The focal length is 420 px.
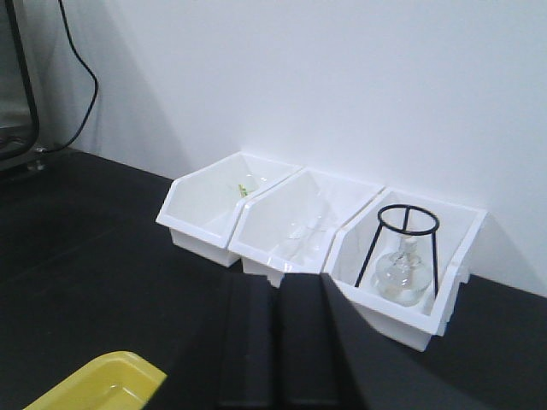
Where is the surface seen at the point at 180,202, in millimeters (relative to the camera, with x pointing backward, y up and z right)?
(-752, -20, -165)

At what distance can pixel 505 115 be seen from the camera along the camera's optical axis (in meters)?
0.583

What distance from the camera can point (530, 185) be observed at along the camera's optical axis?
0.596 metres

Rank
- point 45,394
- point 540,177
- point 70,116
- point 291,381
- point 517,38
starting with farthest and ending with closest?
1. point 70,116
2. point 540,177
3. point 517,38
4. point 45,394
5. point 291,381

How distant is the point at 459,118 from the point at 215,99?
0.470m

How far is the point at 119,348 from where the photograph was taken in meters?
0.539

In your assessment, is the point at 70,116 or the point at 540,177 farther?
the point at 70,116

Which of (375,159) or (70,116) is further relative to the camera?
(70,116)

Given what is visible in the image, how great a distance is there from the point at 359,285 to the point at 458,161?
0.240 meters

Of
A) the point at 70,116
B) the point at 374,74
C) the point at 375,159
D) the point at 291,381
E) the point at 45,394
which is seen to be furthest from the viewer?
the point at 70,116

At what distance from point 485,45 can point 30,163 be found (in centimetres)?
103.5

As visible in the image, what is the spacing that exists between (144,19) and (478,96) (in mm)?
679

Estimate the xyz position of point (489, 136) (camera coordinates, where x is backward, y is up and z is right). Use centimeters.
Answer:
(-60.4, 7.9, 30.7)

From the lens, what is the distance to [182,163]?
39.29 inches

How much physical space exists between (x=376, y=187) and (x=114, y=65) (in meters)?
0.692

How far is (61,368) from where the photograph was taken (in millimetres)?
510

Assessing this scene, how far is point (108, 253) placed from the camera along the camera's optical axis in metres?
0.741

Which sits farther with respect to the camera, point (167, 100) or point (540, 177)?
point (167, 100)

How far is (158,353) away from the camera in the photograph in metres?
0.532

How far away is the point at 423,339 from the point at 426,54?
15.48 inches

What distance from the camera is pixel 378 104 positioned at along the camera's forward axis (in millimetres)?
678

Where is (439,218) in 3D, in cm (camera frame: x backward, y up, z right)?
(-66.8, -4.2, 26.2)

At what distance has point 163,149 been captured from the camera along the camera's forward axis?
101.8 cm
